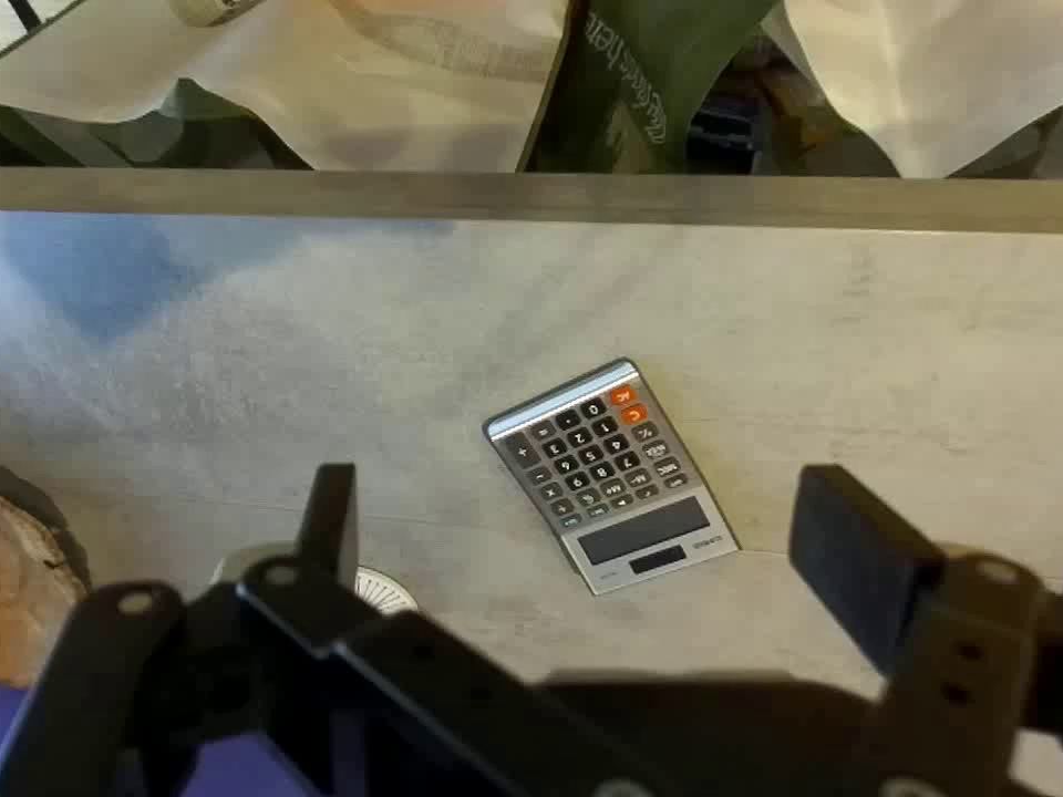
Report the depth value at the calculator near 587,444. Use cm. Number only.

49.4

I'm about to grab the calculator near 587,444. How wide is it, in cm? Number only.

10.1

